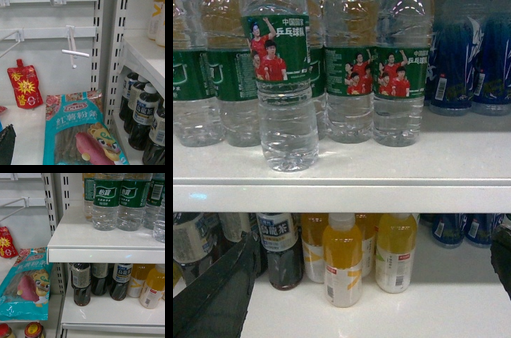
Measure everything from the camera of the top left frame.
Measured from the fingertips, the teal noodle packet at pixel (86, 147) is 0.358 meters away.
